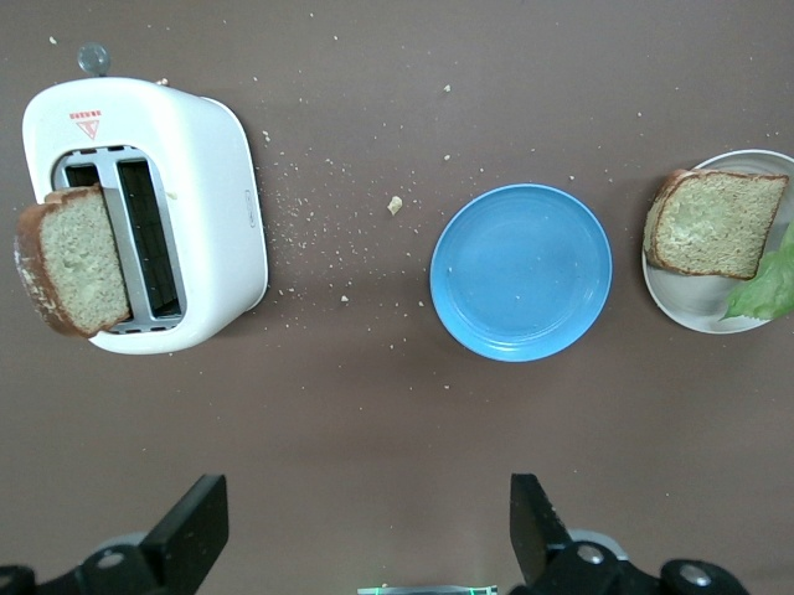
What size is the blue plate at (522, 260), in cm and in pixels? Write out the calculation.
True size ≈ 19.6 cm
Endpoints: (431, 273), (611, 273)
Apparent size = 611 - 431 = 180 px
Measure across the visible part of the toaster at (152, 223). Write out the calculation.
True size ≈ 21.4 cm
Endpoints: (120, 78), (181, 349)
Apparent size = √((181 - 120)² + (349 - 78)²) = 278 px
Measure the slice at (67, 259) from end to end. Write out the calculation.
True size ≈ 10.4 cm
Endpoints: (51, 194), (86, 336)
Apparent size = √((86 - 51)² + (336 - 194)²) = 146 px
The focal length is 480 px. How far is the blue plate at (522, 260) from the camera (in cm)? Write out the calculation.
Depth = focal length · true size / apparent size = 480 · 19.6 / 180 = 52.3 cm
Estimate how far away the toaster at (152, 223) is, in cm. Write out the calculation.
Depth = focal length · true size / apparent size = 480 · 21.4 / 278 = 36.9 cm
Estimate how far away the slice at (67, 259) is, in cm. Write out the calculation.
Depth = focal length · true size / apparent size = 480 · 10.4 / 146 = 34.2 cm
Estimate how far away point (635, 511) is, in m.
0.625
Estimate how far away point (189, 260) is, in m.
0.386
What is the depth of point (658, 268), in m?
0.523
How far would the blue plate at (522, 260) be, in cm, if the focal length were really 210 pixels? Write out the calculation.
Depth = focal length · true size / apparent size = 210 · 19.6 / 180 = 22.9 cm
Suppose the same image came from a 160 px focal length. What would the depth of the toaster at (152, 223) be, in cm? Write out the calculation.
Depth = focal length · true size / apparent size = 160 · 21.4 / 278 = 12.3 cm
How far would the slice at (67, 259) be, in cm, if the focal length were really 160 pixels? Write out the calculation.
Depth = focal length · true size / apparent size = 160 · 10.4 / 146 = 11.4 cm
